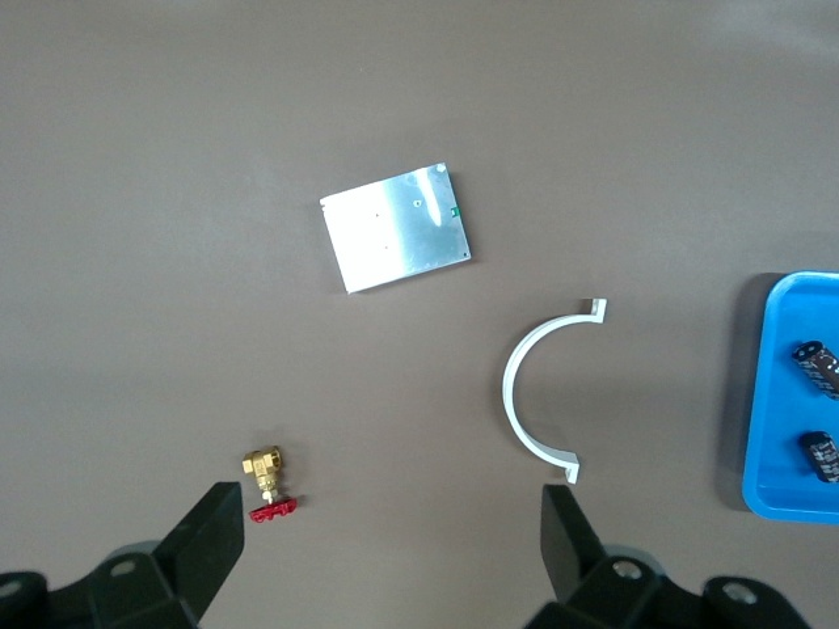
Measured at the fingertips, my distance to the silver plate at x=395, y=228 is 0.38 m.
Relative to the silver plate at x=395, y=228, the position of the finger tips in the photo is lower.
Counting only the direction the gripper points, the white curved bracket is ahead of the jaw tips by 0.37 m.
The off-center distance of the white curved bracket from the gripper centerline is 0.15 m right.
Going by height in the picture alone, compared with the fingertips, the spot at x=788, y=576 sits lower.
